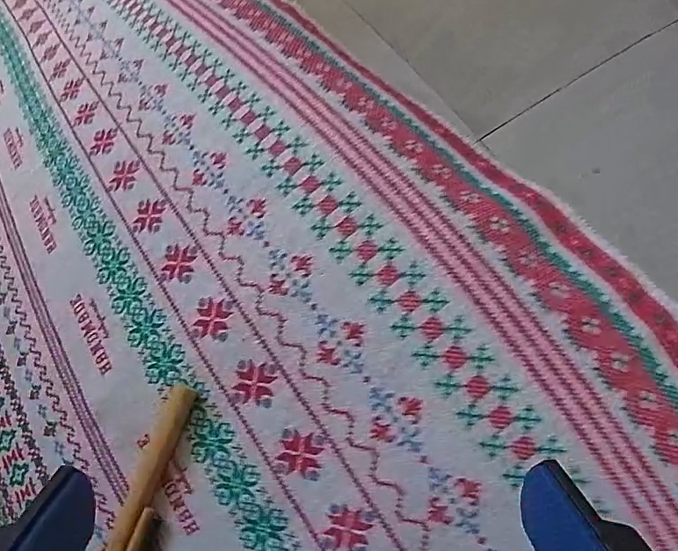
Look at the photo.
viewer distance to the point at (525, 216): 0.178 m
distance the point at (462, 140) to the point at (302, 56): 0.077 m
sensor-to-point at (37, 88) distance: 0.276 m
the point at (462, 140) range from camera: 0.213 m
the point at (108, 141) observed depth: 0.235 m
the point at (37, 88)–the point at (148, 463) distance: 0.237 m
the point at (148, 463) depth estimate: 0.173 m
Euclidean distance the point at (3, 286) to the point at (525, 216): 0.237 m
